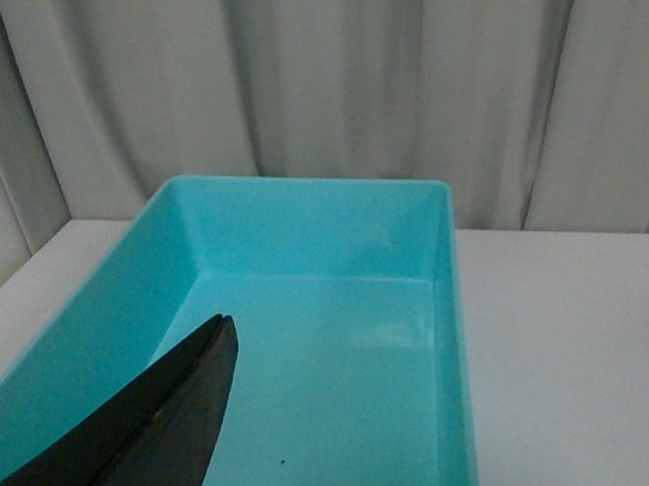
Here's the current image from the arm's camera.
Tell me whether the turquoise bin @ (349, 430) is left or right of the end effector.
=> From what I can see, left.
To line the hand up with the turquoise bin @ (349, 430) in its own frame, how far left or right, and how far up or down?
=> It's 1.7 in left and 9.7 in down.
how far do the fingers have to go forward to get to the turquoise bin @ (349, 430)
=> 6.5 in forward.
